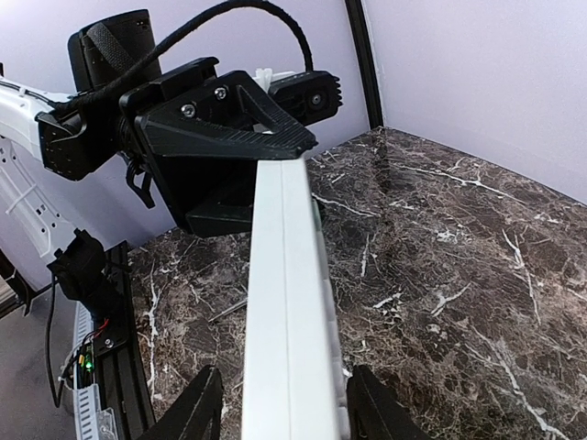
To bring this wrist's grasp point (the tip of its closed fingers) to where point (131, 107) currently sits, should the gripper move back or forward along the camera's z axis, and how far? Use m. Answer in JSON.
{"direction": "forward", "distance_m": 0.053}

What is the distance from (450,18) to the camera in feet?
1.538

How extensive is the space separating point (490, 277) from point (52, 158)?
508mm

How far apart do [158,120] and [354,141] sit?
675 mm

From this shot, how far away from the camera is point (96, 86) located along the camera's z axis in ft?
0.631

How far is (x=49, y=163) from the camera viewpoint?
0.788 ft

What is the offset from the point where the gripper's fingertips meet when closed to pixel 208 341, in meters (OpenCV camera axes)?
(-0.100, 0.106, 0.290)

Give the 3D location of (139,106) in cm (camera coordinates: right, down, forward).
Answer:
(-7.8, -6.1, 15.0)

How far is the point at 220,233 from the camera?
0.572 feet

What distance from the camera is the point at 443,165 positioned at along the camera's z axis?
56.6cm

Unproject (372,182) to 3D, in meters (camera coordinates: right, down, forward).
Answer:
(0.169, -0.073, 0.583)

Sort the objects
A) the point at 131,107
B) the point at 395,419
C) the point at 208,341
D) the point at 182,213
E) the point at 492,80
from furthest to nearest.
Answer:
the point at 492,80, the point at 208,341, the point at 182,213, the point at 131,107, the point at 395,419

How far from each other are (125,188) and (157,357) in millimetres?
383

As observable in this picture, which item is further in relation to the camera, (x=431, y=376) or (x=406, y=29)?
(x=406, y=29)

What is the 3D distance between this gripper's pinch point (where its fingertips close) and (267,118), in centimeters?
11.0

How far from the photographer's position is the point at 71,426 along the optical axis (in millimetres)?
295

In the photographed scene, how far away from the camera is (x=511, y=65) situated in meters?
0.413

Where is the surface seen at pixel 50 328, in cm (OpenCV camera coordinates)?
(-45.1, 20.8, 46.7)

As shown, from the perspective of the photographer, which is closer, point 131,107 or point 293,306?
point 293,306

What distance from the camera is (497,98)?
0.475 m

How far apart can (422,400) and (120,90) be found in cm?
37.6

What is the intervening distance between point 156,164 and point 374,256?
0.346 m

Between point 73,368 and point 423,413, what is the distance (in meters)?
0.487

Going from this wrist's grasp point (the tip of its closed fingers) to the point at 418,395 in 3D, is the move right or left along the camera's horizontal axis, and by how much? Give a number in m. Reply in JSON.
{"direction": "right", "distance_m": 0.133}

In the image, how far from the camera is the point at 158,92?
0.152 m

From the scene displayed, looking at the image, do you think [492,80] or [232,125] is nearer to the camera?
[232,125]

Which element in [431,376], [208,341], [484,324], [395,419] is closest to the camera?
[395,419]
